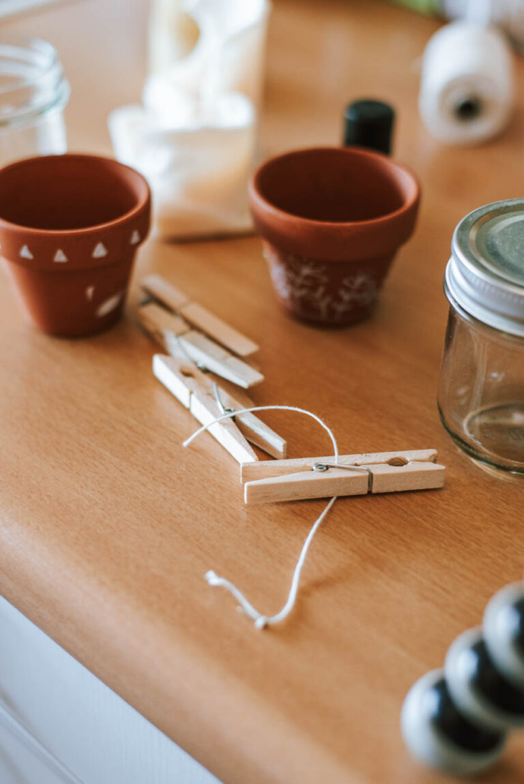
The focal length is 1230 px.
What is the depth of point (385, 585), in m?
0.429
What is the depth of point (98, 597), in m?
0.425
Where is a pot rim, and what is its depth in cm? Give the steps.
Location: (335, 223)
Edge pixels: (249, 187), (419, 191)
Size in pixels = sqrt((419 - 249)^2 + (191 - 187)^2) = 170 px
Physical size ≈ 7.0 cm
Distance from the camera = focal length * physical size / size in pixels = 1230 * 7.0 / 170 = 50.6 cm
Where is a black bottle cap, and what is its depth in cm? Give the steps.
Location: (368, 125)
Edge pixels: (346, 108), (391, 142)
Size in pixels = sqrt((391 - 346)^2 + (142 - 108)^2) = 56 px
Physical size ≈ 2.7 cm
Distance from the camera = focal length * physical size / size in pixels = 1230 * 2.7 / 56 = 59.3 cm
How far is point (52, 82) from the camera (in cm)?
60.0
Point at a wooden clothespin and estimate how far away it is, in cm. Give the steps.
Location: (341, 476)
Edge pixels: (244, 484), (443, 468)
Size in pixels = sqrt((443 - 244)^2 + (484 - 468)^2) = 200 px
Physical size ≈ 7.4 cm
Distance from the camera = focal length * physical size / size in pixels = 1230 * 7.4 / 200 = 45.5 cm
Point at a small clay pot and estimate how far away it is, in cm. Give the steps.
Location: (331, 228)
Edge pixels: (315, 323), (345, 149)
Size in pixels = sqrt((345 - 315)^2 + (323 - 149)^2) = 177 px
Physical size ≈ 7.5 cm
Distance from the camera = focal length * physical size / size in pixels = 1230 * 7.5 / 177 = 52.1 cm
